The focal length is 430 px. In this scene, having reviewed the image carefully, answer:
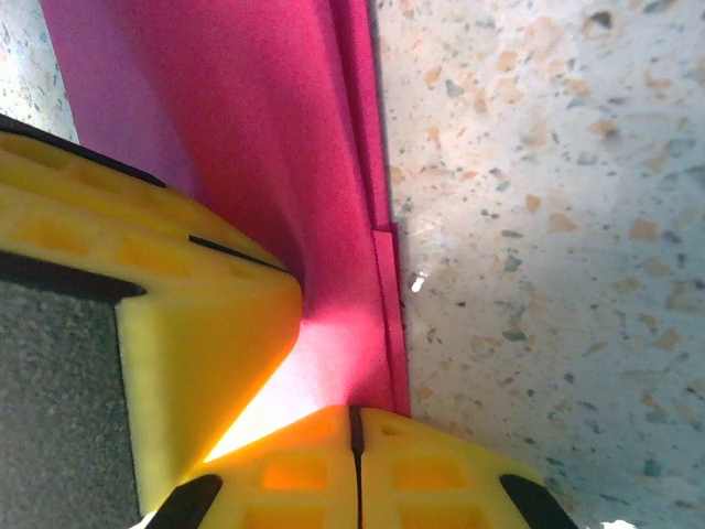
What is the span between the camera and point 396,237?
0.07 m

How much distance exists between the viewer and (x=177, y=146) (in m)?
0.10

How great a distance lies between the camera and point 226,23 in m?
0.08

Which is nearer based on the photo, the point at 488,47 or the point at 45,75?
the point at 488,47

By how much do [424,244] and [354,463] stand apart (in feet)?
0.12

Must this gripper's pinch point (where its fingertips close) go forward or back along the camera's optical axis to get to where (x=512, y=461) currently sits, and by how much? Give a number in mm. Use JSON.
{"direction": "back", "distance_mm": 24}

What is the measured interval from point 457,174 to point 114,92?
8.9 cm

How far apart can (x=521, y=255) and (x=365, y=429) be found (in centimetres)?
4.1

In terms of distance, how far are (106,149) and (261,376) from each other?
8.0 cm

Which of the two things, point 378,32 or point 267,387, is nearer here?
point 378,32

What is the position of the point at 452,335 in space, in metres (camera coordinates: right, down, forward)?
(0.017, 0.011, 0.073)

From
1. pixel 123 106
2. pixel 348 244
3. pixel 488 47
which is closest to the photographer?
pixel 488 47

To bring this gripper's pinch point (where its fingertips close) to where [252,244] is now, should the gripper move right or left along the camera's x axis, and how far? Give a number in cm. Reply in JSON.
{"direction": "left", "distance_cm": 2.2}

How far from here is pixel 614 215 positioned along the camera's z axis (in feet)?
0.17

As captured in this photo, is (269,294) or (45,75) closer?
(269,294)

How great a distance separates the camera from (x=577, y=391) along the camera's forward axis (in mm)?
64

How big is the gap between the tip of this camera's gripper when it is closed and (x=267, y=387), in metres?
0.03

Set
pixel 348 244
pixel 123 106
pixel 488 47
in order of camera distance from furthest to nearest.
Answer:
pixel 123 106 → pixel 348 244 → pixel 488 47

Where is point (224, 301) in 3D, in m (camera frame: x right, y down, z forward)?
(-0.018, 0.004, 0.059)

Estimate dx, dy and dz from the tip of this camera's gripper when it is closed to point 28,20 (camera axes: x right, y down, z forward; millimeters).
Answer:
(-87, -100, 19)

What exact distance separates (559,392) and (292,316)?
0.152ft

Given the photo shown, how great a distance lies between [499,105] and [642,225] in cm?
2.3

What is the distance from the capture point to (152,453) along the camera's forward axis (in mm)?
55

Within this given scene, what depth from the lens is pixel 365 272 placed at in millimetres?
76

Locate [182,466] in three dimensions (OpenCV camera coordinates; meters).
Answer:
(-0.024, 0.028, 0.060)

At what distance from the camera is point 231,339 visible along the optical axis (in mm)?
63

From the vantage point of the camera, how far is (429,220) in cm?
6.8
